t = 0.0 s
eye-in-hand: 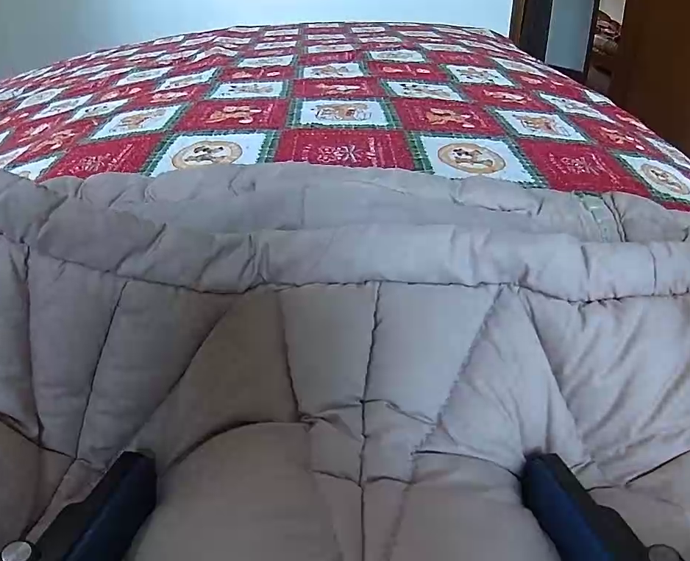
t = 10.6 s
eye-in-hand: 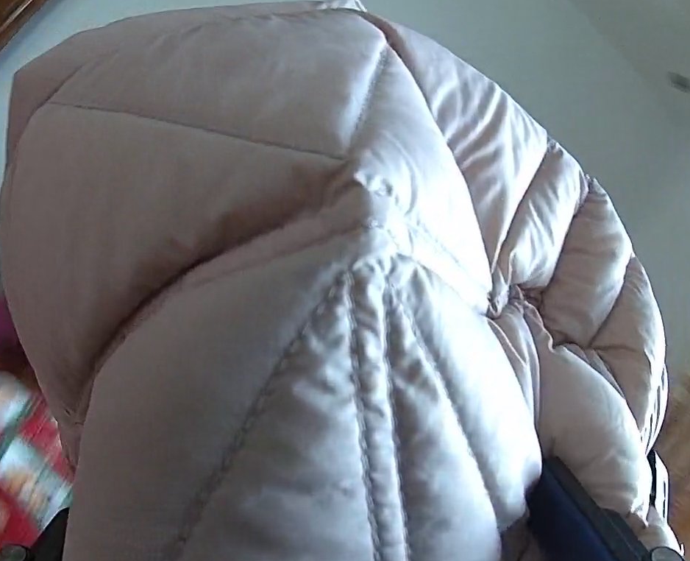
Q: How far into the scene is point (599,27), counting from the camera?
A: About 168.1 centimetres
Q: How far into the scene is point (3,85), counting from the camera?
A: About 127.7 centimetres
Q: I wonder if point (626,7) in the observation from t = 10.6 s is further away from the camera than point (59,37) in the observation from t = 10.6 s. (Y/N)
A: Y
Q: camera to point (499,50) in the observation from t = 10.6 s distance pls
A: About 159.2 centimetres
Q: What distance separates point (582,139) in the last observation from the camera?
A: About 165.0 centimetres
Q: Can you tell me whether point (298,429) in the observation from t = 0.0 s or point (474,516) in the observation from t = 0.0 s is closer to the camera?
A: Point (474,516) in the observation from t = 0.0 s
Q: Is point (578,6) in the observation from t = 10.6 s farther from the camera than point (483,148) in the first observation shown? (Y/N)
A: Y
